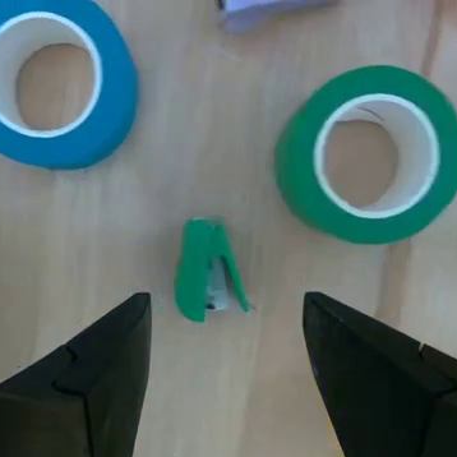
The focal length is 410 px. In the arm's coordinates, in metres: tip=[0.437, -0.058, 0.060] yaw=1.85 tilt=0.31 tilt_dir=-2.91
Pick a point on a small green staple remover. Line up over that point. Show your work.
Small green staple remover: pixel (207, 271)
Spot straight below the gripper: (212, 279)
Offset right in the image ≈ -0.001 m
Offset up in the image ≈ 0.003 m
Image right, in the arm's axes = (cos(yaw), sin(yaw)) = (cos(1.85), sin(1.85)) = (-0.276, 0.961)
Image up, in the arm's axes = (-sin(yaw), cos(yaw)) = (-0.961, -0.276)
Move = offset right × image right + offset up × image up = -0.001 × (-0.276, 0.961) + 0.003 × (-0.961, -0.276) = (-0.003, -0.002) m
New position = tip + move = (0.437, -0.058) + (-0.003, -0.002) = (0.434, -0.060) m
Distance to move = √((-0.003)² + (-0.002)²) = 0.004 m
Lined up to begin with (within 0.02 m)? 0.004 < 0.02, so yes
